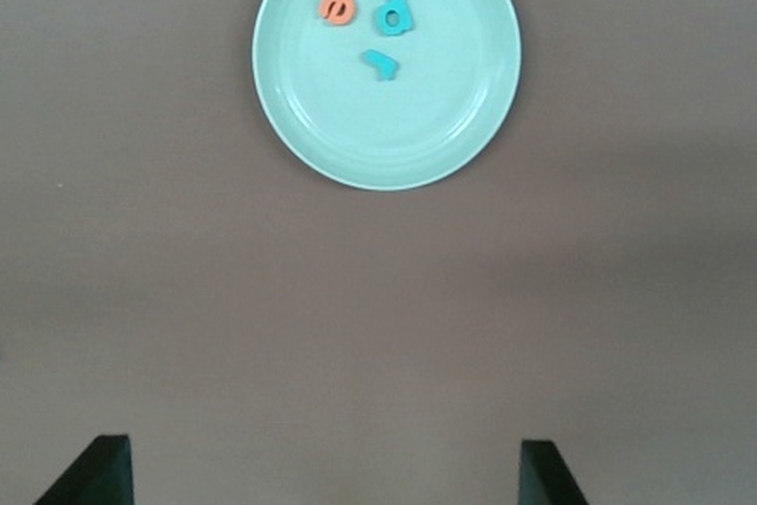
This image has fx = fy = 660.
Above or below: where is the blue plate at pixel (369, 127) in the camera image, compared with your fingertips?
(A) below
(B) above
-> B
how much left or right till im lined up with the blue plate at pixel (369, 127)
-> Right by 0.4 inches
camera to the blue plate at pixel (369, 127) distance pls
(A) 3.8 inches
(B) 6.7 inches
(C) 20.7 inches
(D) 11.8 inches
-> C
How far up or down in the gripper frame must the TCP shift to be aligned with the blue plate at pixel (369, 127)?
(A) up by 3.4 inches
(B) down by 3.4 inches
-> A
